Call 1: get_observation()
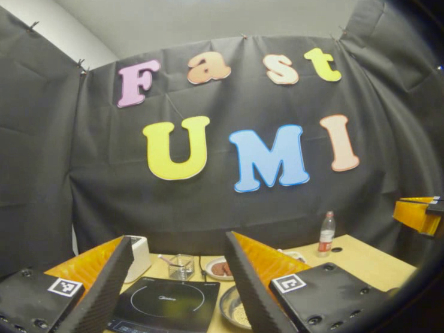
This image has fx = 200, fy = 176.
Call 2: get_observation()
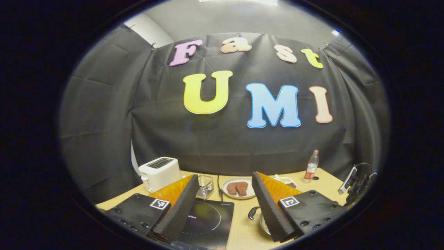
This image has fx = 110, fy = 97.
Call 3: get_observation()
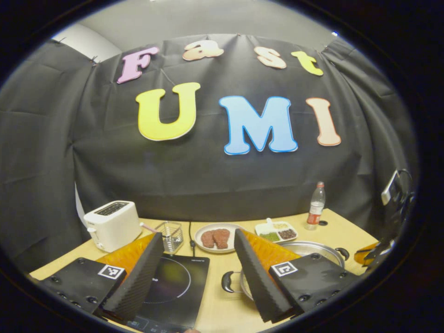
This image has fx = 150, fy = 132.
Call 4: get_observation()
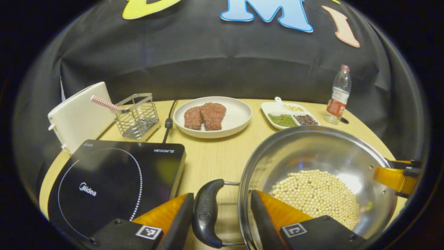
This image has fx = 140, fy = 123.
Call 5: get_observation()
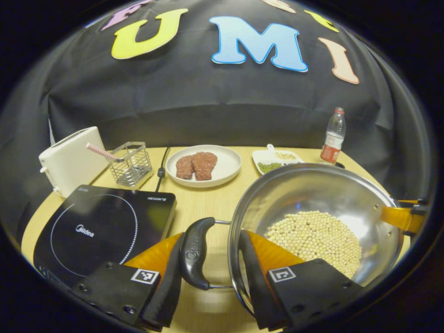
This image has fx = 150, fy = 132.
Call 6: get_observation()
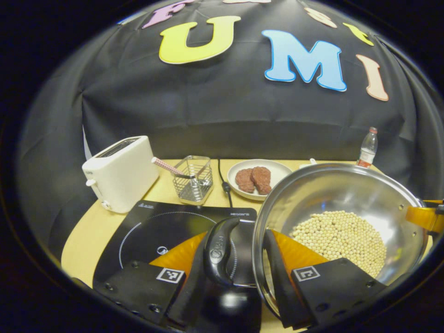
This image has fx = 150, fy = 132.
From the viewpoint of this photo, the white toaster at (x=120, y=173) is thirty-three centimetres away.
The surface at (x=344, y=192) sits nineteen centimetres from the camera.
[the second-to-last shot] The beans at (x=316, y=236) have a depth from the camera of eighteen centimetres.
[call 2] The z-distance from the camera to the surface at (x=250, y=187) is fifty-two centimetres.
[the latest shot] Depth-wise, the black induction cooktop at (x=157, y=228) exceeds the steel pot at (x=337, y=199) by five centimetres.
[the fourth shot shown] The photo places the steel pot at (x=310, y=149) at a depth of twenty centimetres.
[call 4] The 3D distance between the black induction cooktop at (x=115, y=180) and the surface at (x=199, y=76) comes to forty-six centimetres.
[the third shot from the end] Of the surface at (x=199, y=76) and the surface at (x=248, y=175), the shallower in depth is the surface at (x=248, y=175).
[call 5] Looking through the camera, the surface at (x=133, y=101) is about forty-six centimetres away.
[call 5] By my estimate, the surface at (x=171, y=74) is forty-two centimetres from the camera.
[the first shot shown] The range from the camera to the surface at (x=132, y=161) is ninety-four centimetres.
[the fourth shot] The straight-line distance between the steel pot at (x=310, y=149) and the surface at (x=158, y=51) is fifty-eight centimetres.
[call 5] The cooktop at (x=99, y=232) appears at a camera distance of sixteen centimetres.
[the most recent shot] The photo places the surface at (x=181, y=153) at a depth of sixty-four centimetres.
